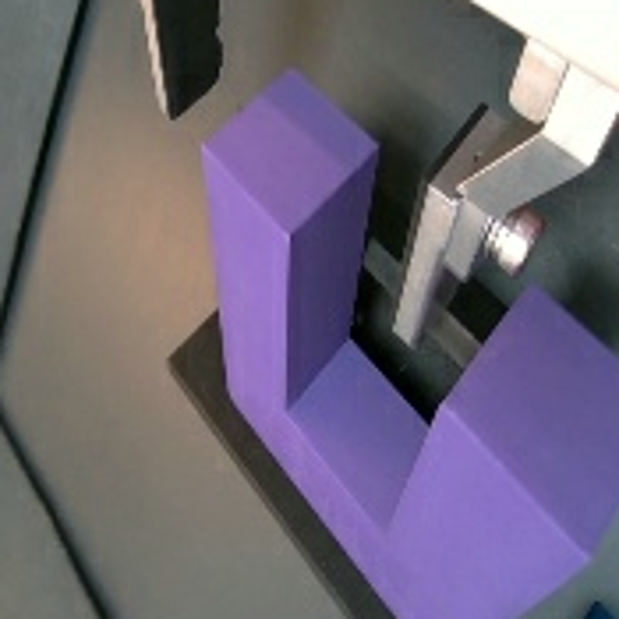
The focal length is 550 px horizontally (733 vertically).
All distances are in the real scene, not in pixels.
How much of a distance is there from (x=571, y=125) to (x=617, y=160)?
92 millimetres

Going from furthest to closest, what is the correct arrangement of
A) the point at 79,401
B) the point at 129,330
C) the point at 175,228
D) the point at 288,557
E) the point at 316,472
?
the point at 79,401, the point at 129,330, the point at 175,228, the point at 288,557, the point at 316,472

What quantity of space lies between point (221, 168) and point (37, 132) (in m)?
0.218

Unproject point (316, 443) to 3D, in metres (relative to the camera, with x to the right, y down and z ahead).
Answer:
(0.002, 0.030, 0.167)

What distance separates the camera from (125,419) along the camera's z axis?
0.286m

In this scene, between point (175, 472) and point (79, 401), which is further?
point (79, 401)

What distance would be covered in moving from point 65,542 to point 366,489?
23.8cm

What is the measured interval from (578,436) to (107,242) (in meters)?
0.242

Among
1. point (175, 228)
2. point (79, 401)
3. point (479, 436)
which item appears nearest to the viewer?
point (479, 436)

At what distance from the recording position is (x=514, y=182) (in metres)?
0.102

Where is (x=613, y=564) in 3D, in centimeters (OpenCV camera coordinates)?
(9.3, 5.8, 17.7)

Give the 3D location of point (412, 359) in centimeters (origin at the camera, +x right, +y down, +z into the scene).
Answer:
(3.6, 1.3, 19.8)

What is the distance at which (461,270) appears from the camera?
0.120m

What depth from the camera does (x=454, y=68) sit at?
0.622 feet

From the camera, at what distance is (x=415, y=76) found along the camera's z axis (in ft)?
0.644

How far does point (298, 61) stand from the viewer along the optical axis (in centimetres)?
22.0

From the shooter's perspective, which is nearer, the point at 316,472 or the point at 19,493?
the point at 316,472

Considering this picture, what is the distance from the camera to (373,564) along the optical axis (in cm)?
17.4

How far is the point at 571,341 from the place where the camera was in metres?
0.110

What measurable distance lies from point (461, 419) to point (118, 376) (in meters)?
0.226

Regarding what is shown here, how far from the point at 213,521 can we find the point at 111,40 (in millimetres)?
188

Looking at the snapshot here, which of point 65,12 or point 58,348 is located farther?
point 58,348

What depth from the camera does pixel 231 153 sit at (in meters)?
0.127
